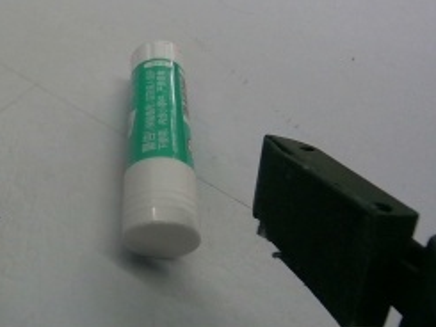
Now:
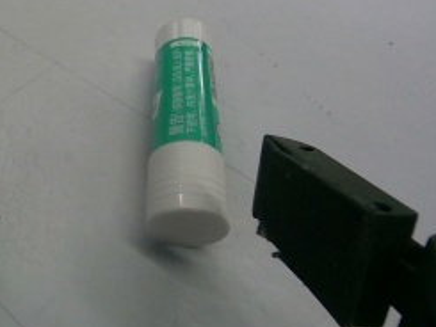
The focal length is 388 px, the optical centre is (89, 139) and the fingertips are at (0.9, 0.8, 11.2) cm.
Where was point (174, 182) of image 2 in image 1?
[147, 197]
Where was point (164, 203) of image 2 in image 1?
[139, 217]
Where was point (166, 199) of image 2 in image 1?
[140, 213]
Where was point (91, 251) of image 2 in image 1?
[71, 265]
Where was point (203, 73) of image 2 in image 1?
[175, 92]
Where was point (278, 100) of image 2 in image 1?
[248, 115]
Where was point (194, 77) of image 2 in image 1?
[166, 96]
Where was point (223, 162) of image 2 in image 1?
[194, 177]
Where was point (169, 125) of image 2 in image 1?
[143, 142]
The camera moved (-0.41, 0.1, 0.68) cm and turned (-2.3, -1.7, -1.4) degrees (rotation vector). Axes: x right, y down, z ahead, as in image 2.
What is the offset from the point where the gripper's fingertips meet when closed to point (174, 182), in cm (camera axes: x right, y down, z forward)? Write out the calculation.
In image 1: (147, 197)
Lens distortion: small
Corrected for the turn = (147, 197) rotated by (2.3, 1.7, 1.4) degrees = (157, 183)
Parallax in x = 157 - 174 = -17 px
Pixels from centre = 157 - 89 = 68 px
Depth = (focal length * move right - pixels from centre * move ahead) / parallax = (388 * (-0.41) - 68 * 0.68) / (-17) = (-159.08 - 46.24) / (-17) = -205.32 / (-17) = 12.1 cm
Right of the camera = (x - centre x) * depth / focal length = (174 - 89) * 12.1 / 388 = 2.7 cm
Down from the camera = (y - centre y) * depth / focal length = (182 - 139) * 12.1 / 388 = 1.3 cm
From the fingertips = (right, down, depth) - fingertips = (2.7, 1.3, 12.1) - (0.9, 0.8, 11.2) = (1.8, 0.5, 0.9) cm
Between the fingers? maybe
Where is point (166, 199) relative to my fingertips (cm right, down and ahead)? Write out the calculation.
In image 1: (140, 213)
Lens distortion: small
Corrected for the turn = (140, 213) rotated by (2.3, 1.7, 1.4) degrees = (150, 199)
Parallax in x = 150 - 166 = -16 px
Pixels from centre = 150 - 89 = 61 px
Depth = (focal length * move right - pixels from centre * move ahead) / parallax = (388 * (-0.41) - 61 * 0.68) / (-16) = (-159.08 - 41.48) / (-16) = -200.56 / (-16) = 12.5 cm
Right of the camera = (x - centre x) * depth / focal length = (166 - 89) * 12.5 / 388 = 2.5 cm
Down from the camera = (y - centre y) * depth / focal length = (199 - 139) * 12.5 / 388 = 1.9 cm
From the fingertips = (right, down, depth) - fingertips = (2.5, 1.9, 12.5) - (0.9, 0.8, 11.2) = (1.6, 1.1, 1.3) cm
Between the fingers? maybe
